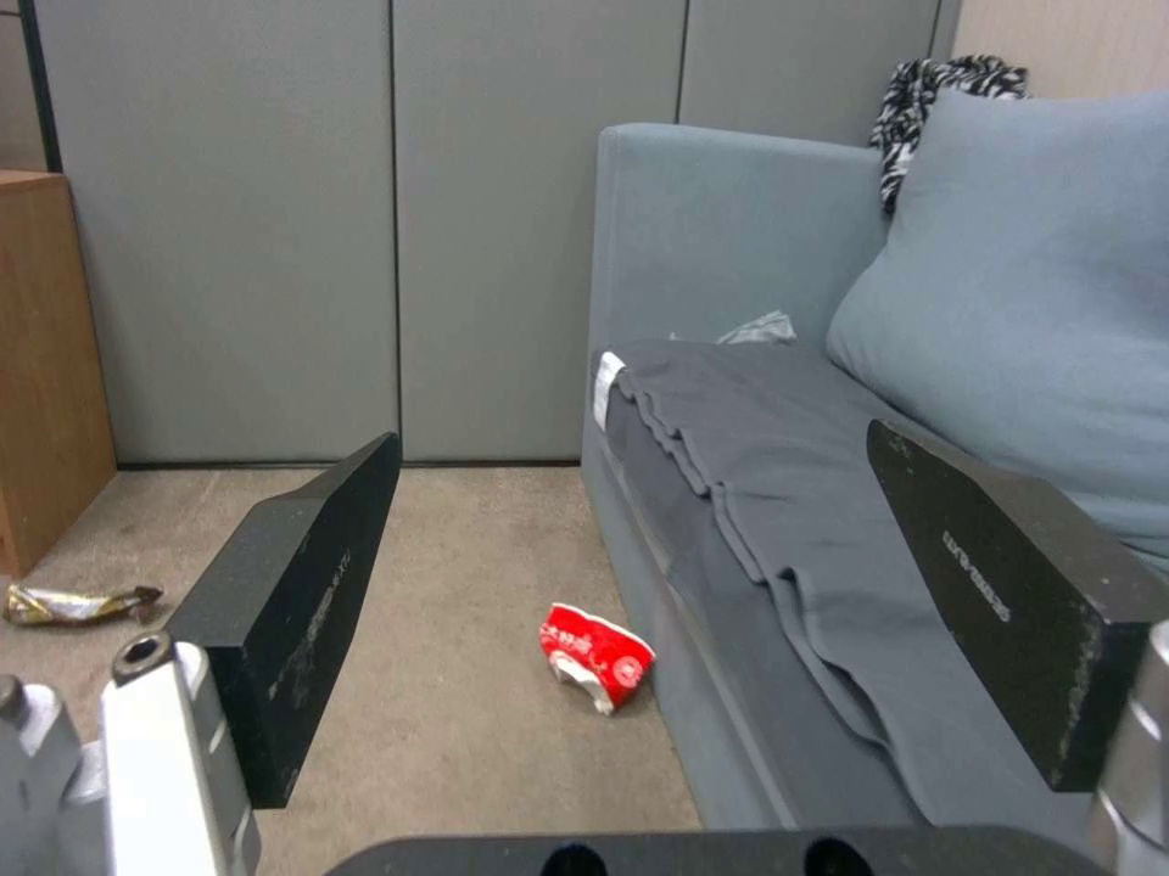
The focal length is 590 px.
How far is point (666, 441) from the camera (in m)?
0.71
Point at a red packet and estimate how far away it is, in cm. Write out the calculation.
Pixel: (597, 657)
Edges: (543, 624), (639, 688)
Apparent size = sqrt((639 - 543)^2 + (688 - 624)^2) = 115 px
Real size: about 15.8 cm
Depth = focal length * real size / apparent size = 590 * 15.8 / 115 = 81.1 cm
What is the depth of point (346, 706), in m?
0.80
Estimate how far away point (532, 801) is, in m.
0.71
